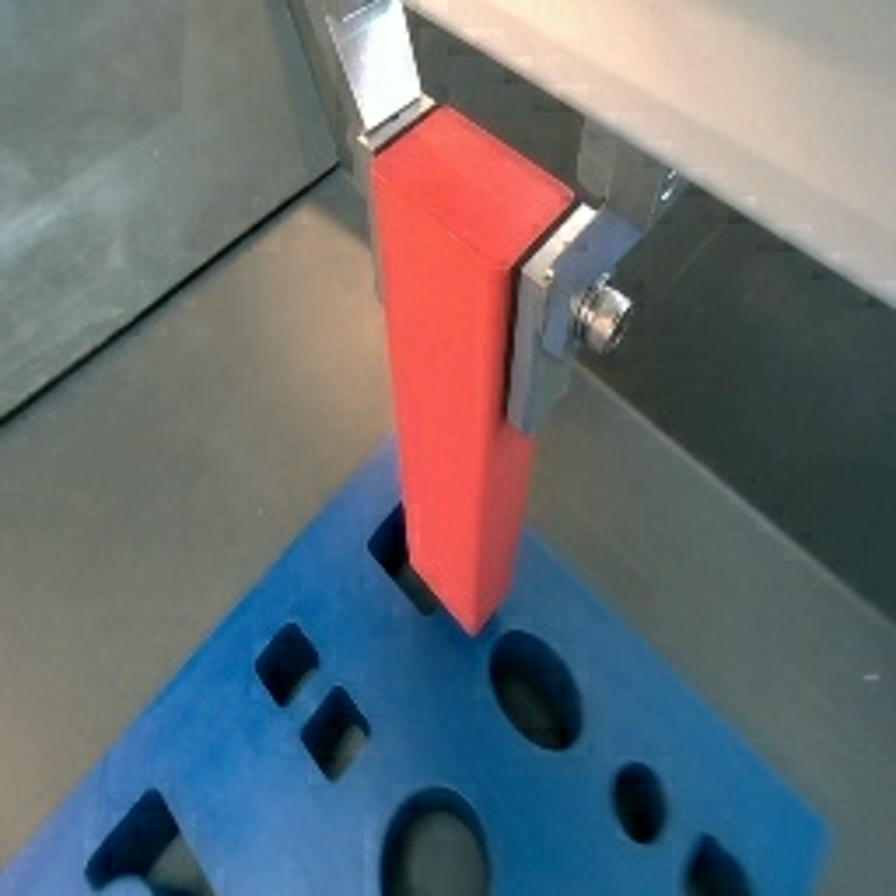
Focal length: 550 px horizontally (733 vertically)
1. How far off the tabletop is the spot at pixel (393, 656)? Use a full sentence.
Relative to the tabletop, the height of the spot at pixel (393, 656) is 1.9 inches.
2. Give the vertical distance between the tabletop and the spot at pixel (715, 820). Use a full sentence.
Measured up from the tabletop, the spot at pixel (715, 820) is at 1.9 inches.
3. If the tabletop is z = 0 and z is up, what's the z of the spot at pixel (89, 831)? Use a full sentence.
Measured up from the tabletop, the spot at pixel (89, 831) is at 1.9 inches.
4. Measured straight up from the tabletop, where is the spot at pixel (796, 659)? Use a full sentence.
Relative to the tabletop, the height of the spot at pixel (796, 659) is 0.0 inches.
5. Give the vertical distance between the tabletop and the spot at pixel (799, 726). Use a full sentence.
Measured up from the tabletop, the spot at pixel (799, 726) is at 0.0 inches.
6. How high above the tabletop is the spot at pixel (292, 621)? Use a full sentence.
The spot at pixel (292, 621) is 1.9 inches above the tabletop.
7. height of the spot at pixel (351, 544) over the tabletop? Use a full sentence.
Relative to the tabletop, the height of the spot at pixel (351, 544) is 1.9 inches.
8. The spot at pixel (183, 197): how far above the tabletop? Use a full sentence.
Measured up from the tabletop, the spot at pixel (183, 197) is at 1.2 inches.
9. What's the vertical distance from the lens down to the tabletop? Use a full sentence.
The lens's height over the tabletop is 11.2 inches.
